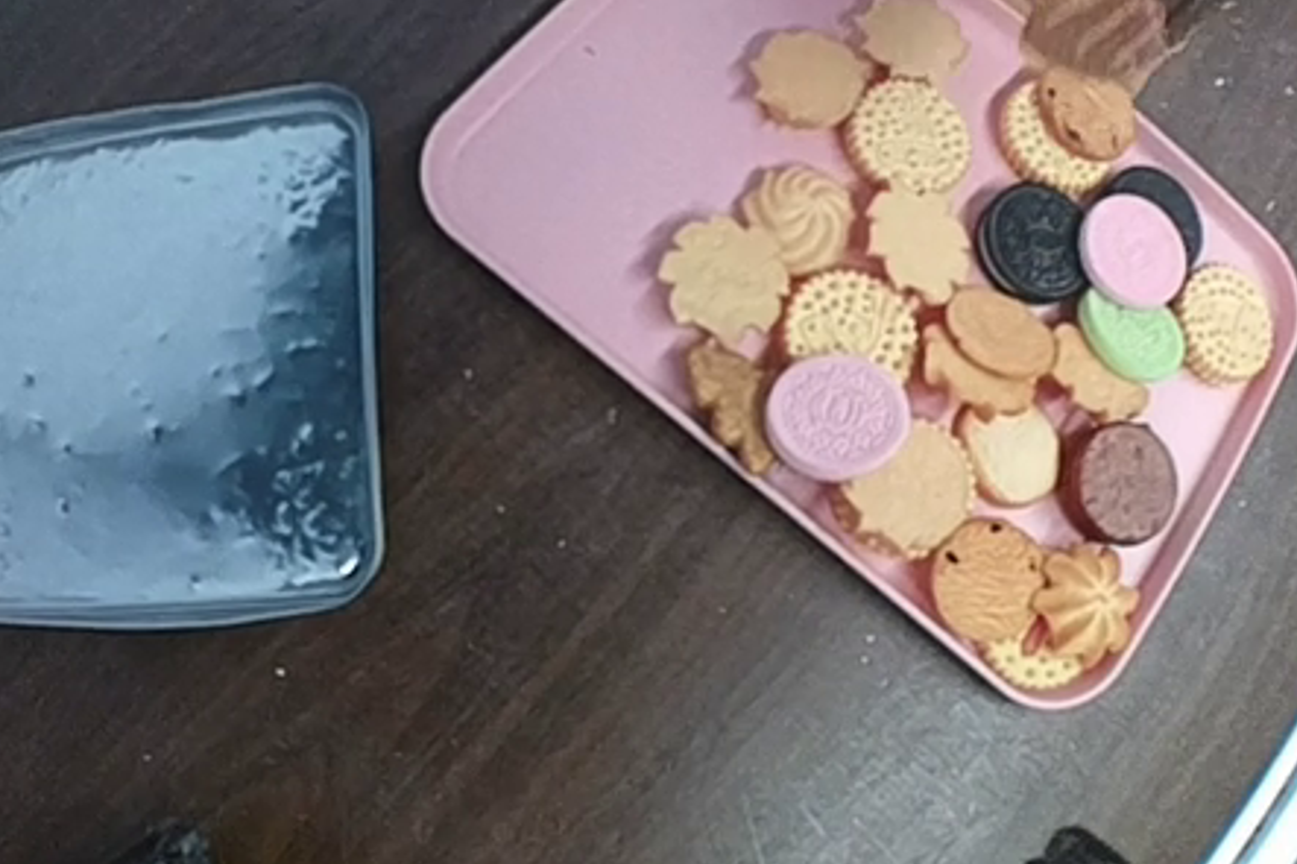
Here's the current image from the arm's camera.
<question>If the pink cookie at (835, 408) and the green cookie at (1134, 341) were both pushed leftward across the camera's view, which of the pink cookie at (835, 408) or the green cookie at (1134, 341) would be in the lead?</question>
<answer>The pink cookie.</answer>
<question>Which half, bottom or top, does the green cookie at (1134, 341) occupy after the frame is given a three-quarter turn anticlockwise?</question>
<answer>Bottom.</answer>
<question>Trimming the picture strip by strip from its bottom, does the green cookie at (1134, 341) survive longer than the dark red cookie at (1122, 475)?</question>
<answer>Yes.</answer>
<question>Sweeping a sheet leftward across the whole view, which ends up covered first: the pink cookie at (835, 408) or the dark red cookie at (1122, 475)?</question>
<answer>The dark red cookie.</answer>
